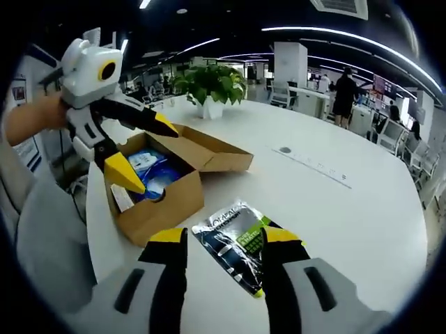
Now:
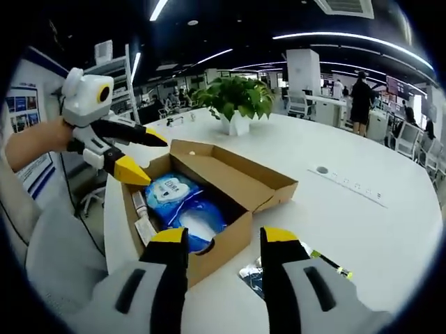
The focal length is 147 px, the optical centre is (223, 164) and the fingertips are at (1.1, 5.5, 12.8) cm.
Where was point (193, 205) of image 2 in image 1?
[159, 173]
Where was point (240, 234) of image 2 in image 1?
[192, 194]
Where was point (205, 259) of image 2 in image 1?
[157, 206]
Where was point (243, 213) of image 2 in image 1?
[191, 171]
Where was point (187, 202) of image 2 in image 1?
[154, 169]
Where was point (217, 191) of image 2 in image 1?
[178, 158]
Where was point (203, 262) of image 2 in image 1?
[155, 210]
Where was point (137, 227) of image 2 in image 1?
[112, 189]
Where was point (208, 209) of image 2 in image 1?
[169, 175]
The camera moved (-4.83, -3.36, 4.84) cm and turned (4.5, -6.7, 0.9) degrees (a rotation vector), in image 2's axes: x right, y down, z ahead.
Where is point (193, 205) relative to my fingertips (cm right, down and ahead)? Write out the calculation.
In image 1: (159, 173)
Lens distortion: too large to triangulate
Depth by eye ≈ 25.7 cm
Right of the camera ≈ -5.5 cm
Down from the camera ≈ 7.5 cm
Offset = (right, down, depth) - fingertips = (-5.5, 7.5, 25.7) - (1.1, 5.5, 12.8) = (-6.6, 2.0, 12.9) cm
Would closing now pinch that exact spot? no
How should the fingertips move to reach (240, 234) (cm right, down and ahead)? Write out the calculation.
In image 1: (192, 194)
Lens distortion: too large to triangulate
Depth by eye ≈ 18.5 cm
Right of the camera ≈ 2.4 cm
Down from the camera ≈ 9.7 cm
Offset = (right, down, depth) - fingertips = (2.4, 9.7, 18.5) - (1.1, 5.5, 12.8) = (1.3, 4.2, 5.7) cm
Would closing now pinch that exact spot? no
